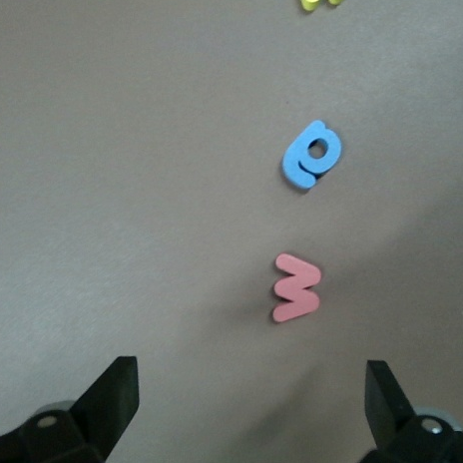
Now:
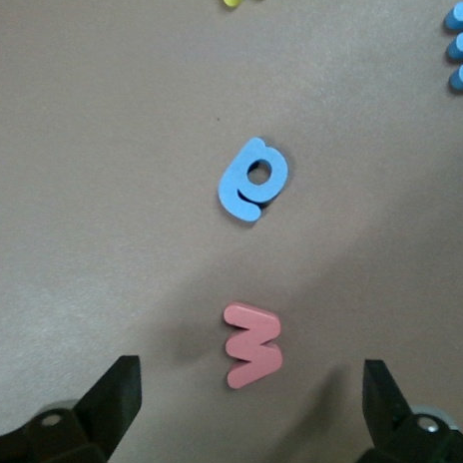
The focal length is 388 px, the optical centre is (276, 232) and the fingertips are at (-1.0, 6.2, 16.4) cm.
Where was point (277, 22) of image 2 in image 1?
[345, 27]
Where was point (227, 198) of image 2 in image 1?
[289, 166]
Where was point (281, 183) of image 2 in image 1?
[335, 159]
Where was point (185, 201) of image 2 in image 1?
[253, 166]
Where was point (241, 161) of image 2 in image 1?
[304, 138]
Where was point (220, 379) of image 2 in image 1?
[266, 314]
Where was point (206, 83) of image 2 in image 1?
[280, 72]
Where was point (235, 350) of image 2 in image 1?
[281, 291]
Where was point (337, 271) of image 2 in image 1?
[371, 238]
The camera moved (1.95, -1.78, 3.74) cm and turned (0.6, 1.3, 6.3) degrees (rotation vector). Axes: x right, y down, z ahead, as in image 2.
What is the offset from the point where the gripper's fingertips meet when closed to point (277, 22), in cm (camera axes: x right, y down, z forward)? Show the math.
Same point in image 1: (345, 27)
Lens distortion: small
With the camera's turn undone = (345, 27) rotated by (-0.6, -1.3, -6.3) degrees = (313, 27)
Parallax in x = 313 − 277 = 36 px
Pixels from centre = 313 − 276 = 37 px
Depth = (focal length × move right − pixels from centre × move ahead) ÷ parallax = (388 × 1.95 − 37 × 3.74) ÷ 36 = (756.6 − 138.38) ÷ 36 = 618.22 ÷ 36 = 17.2 cm
Right of the camera = (x − centre x) × depth ÷ focal length = (277 − 276) × 17.2 ÷ 388 = 0.0 cm
Down from the camera = (y − centre y) × depth ÷ focal length = (22 − 232) × 17.2 ÷ 388 = -9.3 cm
From the fingertips = (right, down, depth) − fingertips = (0.0, -9.3, 17.2) − (-1.0, 6.2, 16.4) = (1.0, -15.5, 0.8) cm
Is that point where the fingertips would close? no
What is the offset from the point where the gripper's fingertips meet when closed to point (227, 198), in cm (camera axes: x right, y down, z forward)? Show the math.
Same point in image 1: (289, 166)
Lens distortion: small
With the camera's turn undone = (289, 166) rotated by (-0.6, -1.3, -6.3) degrees = (273, 170)
Parallax in x = 273 − 227 = 46 px
Pixels from centre = 273 − 276 = -3 px
Depth = (focal length × move right − pixels from centre × move ahead) ÷ parallax = (388 × 1.95 − (-3) × 3.74) ÷ 46 = (756.6 − (-11.22)) ÷ 46 = 767.82 ÷ 46 = 16.7 cm
Right of the camera = (x − centre x) × depth ÷ focal length = (227 − 276) × 16.7 ÷ 388 = -2.1 cm
Down from the camera = (y − centre y) × depth ÷ focal length = (198 − 232) × 16.7 ÷ 388 = -1.5 cm
From the fingertips = (right, down, depth) − fingertips = (-2.1, -1.5, 16.7) − (-1.0, 6.2, 16.4) = (-1.1, -7.7, 0.3) cm
Is that point where the fingertips would close? no
